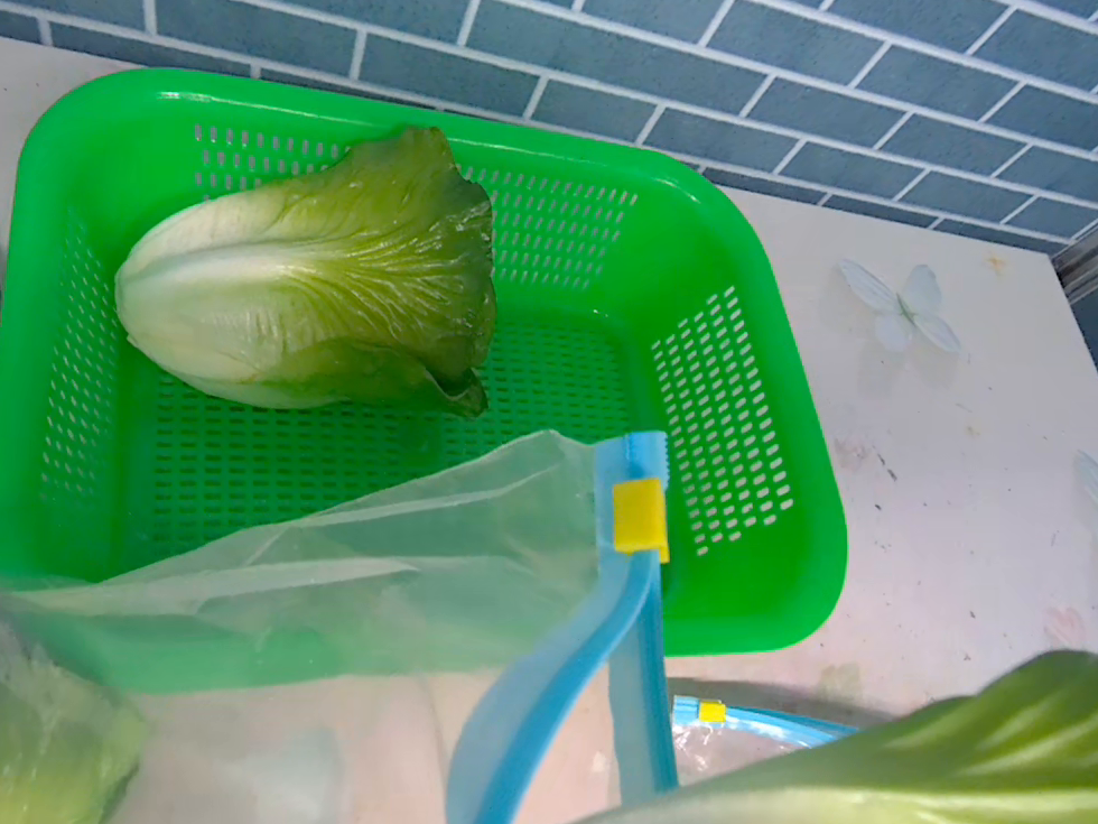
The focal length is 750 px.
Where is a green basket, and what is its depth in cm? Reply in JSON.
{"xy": [643, 321], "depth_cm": 46.8}
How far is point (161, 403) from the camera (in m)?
0.383
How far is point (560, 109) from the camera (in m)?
0.530
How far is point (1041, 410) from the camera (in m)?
0.630
